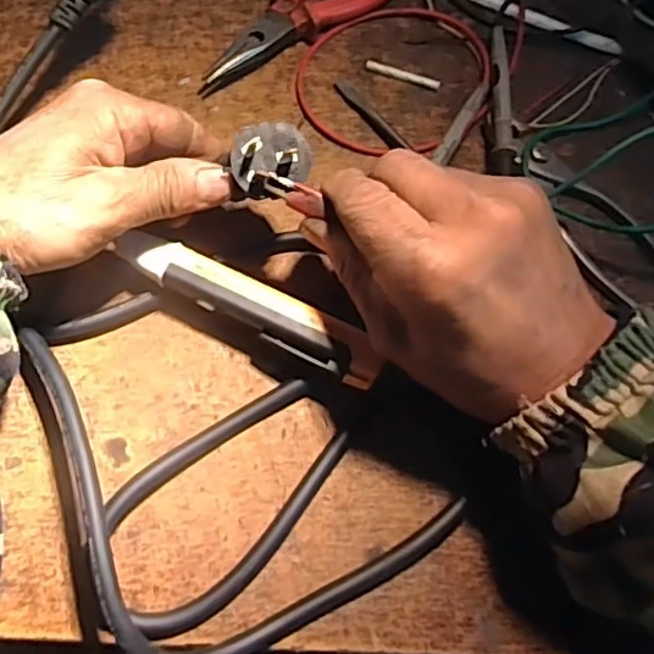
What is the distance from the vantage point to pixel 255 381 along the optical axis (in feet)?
1.061

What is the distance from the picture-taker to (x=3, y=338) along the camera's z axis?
0.243 metres

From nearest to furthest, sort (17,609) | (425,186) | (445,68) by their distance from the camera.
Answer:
(425,186) < (17,609) < (445,68)

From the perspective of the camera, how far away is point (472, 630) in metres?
0.306

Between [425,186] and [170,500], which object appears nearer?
[425,186]

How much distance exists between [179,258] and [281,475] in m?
0.108

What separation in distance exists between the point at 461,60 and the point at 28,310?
0.285 meters

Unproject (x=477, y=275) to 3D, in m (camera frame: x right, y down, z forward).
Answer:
(0.049, -0.019, 0.235)

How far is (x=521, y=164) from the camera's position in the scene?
1.206 feet

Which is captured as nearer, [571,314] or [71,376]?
[571,314]

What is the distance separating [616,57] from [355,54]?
15.7 centimetres

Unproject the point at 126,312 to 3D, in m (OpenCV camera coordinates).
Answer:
(-0.097, -0.008, 0.317)

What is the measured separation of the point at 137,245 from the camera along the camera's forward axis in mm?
309

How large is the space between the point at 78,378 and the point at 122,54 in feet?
0.621

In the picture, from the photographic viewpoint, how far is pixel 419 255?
9.14 inches

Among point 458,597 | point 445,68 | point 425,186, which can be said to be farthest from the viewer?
point 445,68

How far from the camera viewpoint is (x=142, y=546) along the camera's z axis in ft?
0.966

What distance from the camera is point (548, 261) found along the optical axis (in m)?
0.254

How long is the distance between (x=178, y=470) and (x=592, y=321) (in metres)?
0.179

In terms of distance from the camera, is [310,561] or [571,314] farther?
[310,561]

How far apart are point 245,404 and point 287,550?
65 mm

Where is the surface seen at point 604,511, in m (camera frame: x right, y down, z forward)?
(0.090, 0.059, 0.244)

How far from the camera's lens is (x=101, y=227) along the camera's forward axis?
0.856ft
